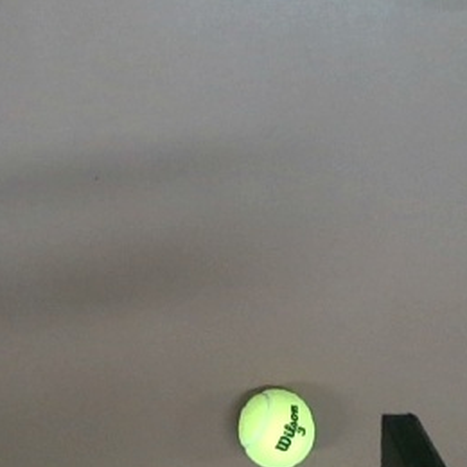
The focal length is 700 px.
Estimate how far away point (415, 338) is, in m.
0.640
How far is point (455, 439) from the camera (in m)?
0.658
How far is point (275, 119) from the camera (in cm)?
60.5
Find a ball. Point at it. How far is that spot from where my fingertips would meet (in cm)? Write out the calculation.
Where the fingertips would meet: at (177, 426), depth: about 16.4 cm
Ball: at (275, 428), depth: about 60.0 cm
Forward = object depth - fingertip depth = 60.0 - 16.4 = 43.6 cm
Right of the fingertips: about 5.6 cm
Down from the fingertips: about 16.1 cm
Straight-line distance = sqrt(forward^2 + right^2 + down^2) = sqrt(43.6^2 + 5.6^2 + 16.1^2) = 46.8 cm
